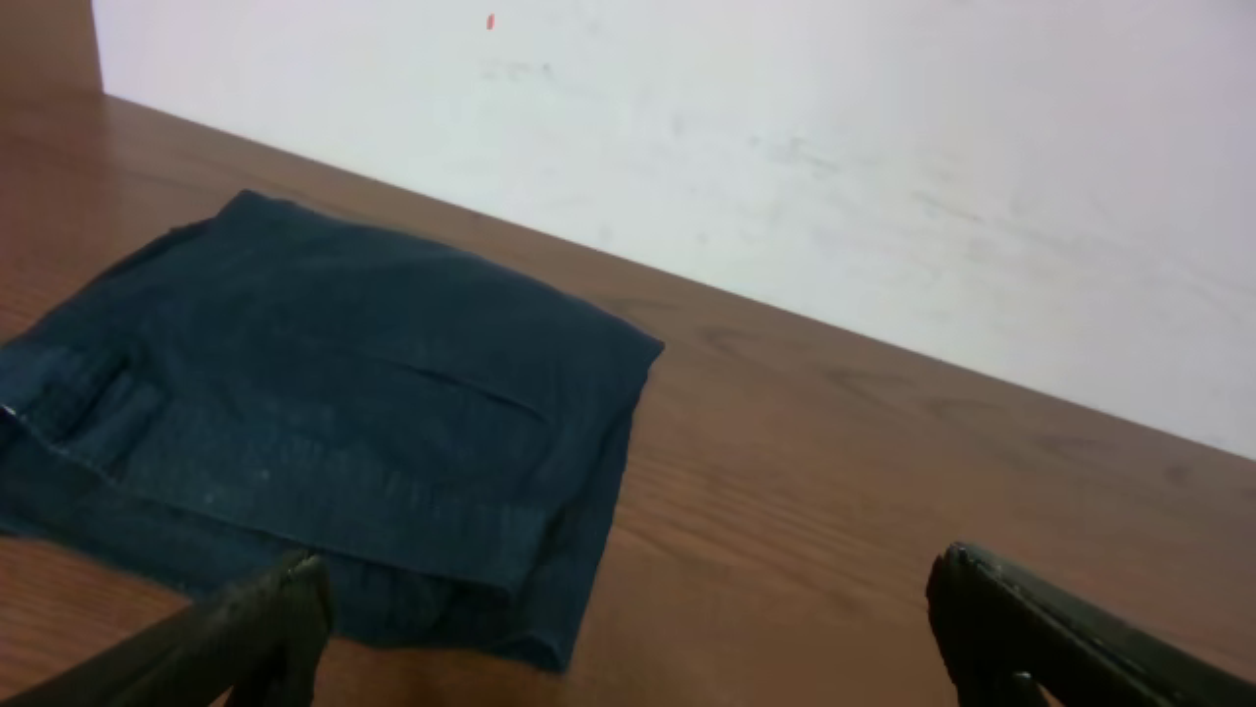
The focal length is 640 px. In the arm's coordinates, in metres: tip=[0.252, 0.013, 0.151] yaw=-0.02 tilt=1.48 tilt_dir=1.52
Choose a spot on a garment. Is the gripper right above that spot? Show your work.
Garment: pixel (307, 383)
Where the gripper would land: below the picture
Error right in the picture ≈ -0.112 m
Error up in the picture ≈ 0.169 m
Picture right, in the arm's axes = (cos(yaw), sin(yaw)) = (cos(-0.02), sin(-0.02)) = (1.000, -0.020)
Picture up, in the arm's axes = (-sin(yaw), cos(yaw)) = (0.020, 1.000)
Move = error right * picture right + error up * picture up = -0.112 * (1.000, -0.020) + 0.169 * (0.020, 1.000) = (-0.109, 0.171) m
Goal = tip + move = (0.252, 0.013) + (-0.109, 0.171) = (0.143, 0.184) m
Distance to move = sqrt((-0.109)^2 + 0.171^2) = 0.203 m
Lined up (within 0.02 m)? 0.203 >= 0.02, so no
